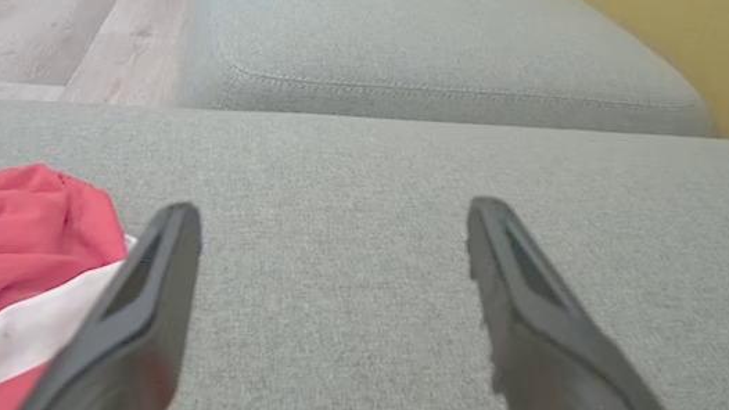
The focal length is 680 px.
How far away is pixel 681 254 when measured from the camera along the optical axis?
1.196ft

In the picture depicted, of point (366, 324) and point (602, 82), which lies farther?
point (602, 82)

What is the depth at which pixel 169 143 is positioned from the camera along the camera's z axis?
15.97 inches

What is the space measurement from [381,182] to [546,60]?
1.277 ft

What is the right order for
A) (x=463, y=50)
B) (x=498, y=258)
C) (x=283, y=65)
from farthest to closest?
(x=463, y=50) → (x=283, y=65) → (x=498, y=258)

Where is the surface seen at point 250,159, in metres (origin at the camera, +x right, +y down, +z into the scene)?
(-0.068, -0.027, 0.399)

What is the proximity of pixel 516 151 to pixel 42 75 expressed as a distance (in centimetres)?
112.1

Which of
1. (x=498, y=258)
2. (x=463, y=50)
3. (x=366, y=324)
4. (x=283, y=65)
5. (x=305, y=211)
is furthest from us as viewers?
(x=463, y=50)

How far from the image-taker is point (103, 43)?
1452 mm

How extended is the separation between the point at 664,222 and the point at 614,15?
0.701 m

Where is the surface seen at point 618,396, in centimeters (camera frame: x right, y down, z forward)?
(2.6, 2.0, 7.3)

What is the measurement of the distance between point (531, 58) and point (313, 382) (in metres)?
0.534

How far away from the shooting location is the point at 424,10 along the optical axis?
0.749 metres

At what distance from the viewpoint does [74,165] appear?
1.211 ft

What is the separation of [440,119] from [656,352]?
1.289ft

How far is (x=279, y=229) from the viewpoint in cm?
33.6

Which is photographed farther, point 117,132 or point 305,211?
point 117,132

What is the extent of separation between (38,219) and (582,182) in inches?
12.18

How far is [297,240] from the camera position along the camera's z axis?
33.0 centimetres

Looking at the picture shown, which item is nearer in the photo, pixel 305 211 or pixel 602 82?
pixel 305 211

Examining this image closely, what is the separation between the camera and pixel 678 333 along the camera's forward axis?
310 millimetres

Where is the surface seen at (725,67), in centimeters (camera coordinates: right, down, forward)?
(40.8, -15.7, 77.4)

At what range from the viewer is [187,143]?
0.408 metres
